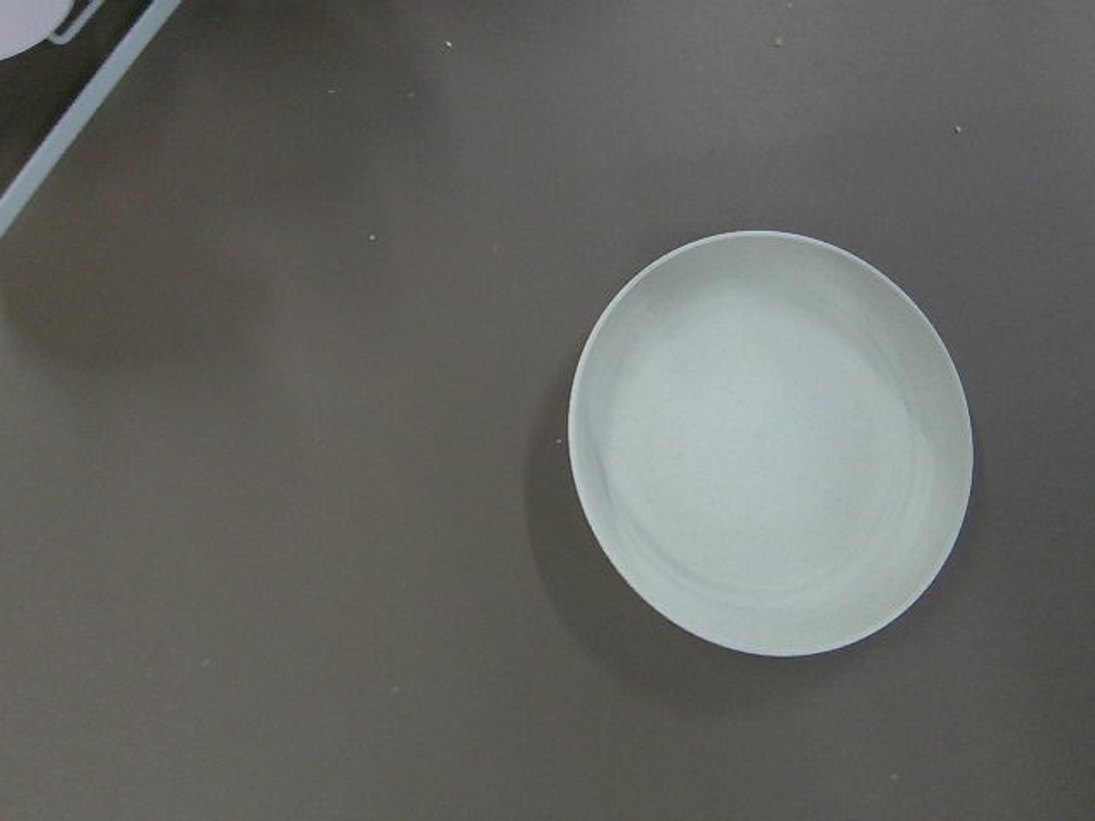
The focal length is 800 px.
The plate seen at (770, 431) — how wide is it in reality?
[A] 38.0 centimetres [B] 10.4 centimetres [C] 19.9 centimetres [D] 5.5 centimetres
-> [C]
